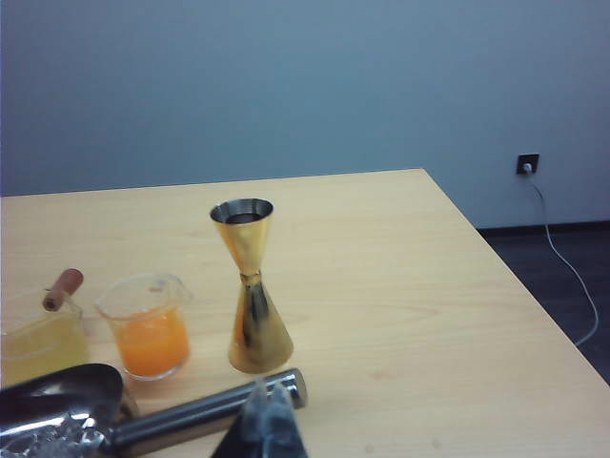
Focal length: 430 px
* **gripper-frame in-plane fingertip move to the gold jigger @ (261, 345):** 3.2 centimeters left, then 16.7 centimeters down
